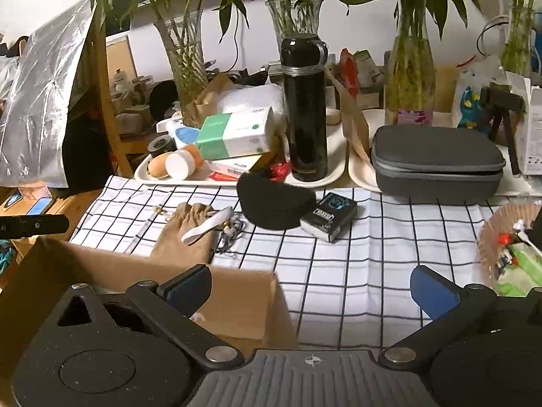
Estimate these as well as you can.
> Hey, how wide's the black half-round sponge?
about 71 mm
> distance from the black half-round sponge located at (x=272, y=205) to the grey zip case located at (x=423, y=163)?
about 223 mm
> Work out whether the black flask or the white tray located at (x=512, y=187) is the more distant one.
the white tray
